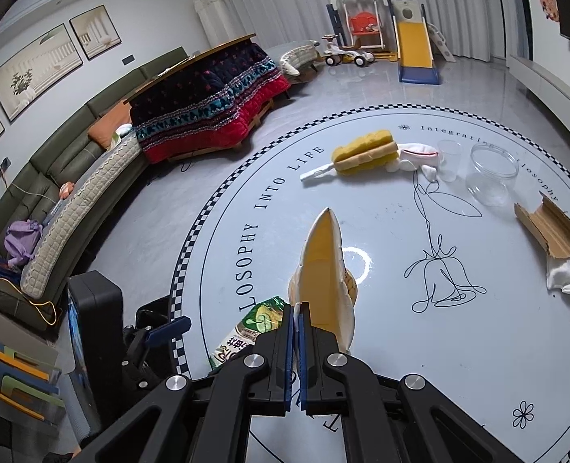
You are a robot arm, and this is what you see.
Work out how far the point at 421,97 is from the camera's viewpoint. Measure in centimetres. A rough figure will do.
Approximately 143 centimetres.

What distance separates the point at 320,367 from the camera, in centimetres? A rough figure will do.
Close to 8 centimetres.

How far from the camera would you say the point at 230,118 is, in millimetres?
It's 1325 millimetres away.

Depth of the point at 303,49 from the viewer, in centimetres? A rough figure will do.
Close to 194 centimetres.

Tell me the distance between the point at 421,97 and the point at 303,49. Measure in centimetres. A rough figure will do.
roughly 124 centimetres

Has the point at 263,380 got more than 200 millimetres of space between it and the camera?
no

